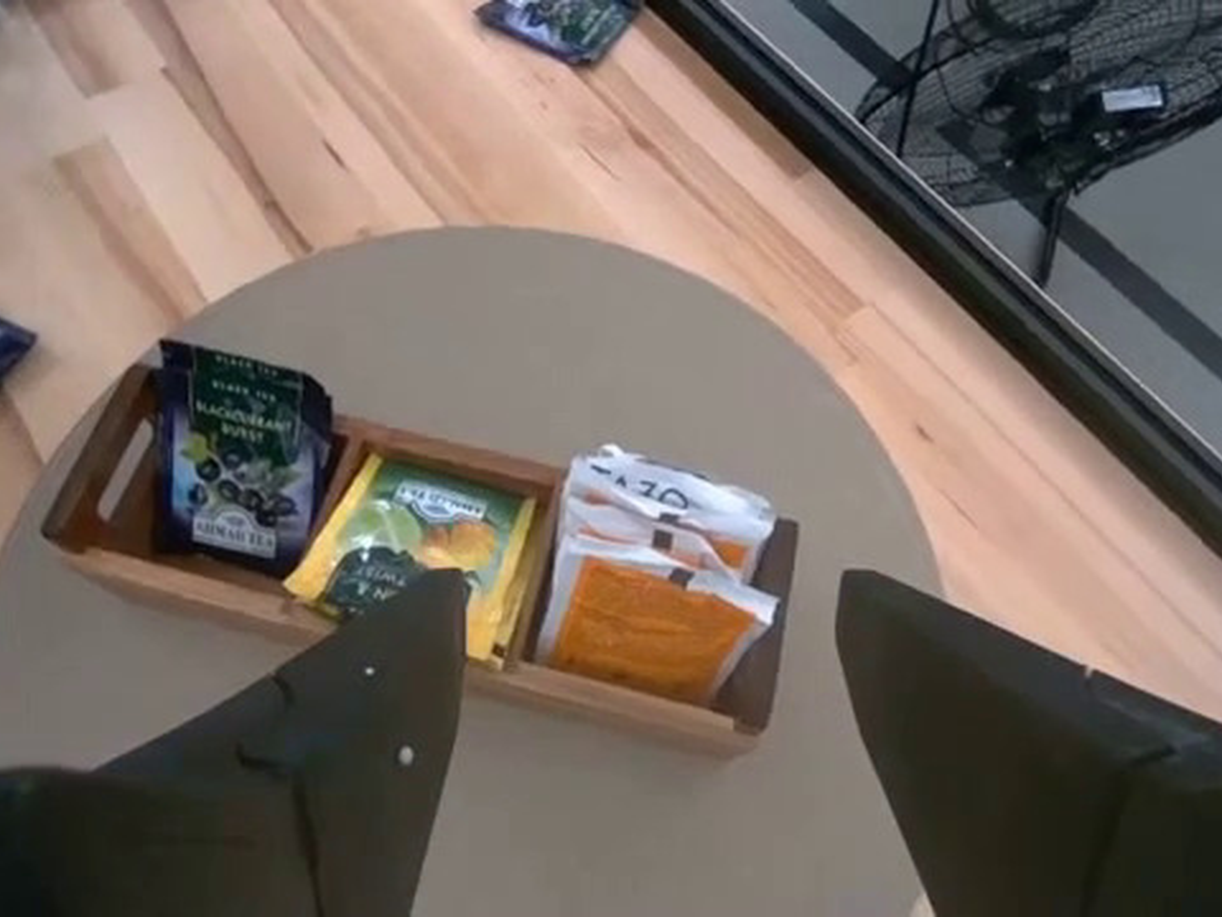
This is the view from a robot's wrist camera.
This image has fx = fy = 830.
Input: Where in the image do you see a navy packet, and how far from the camera (in millimetres)?
Output: (245, 457), 298 mm
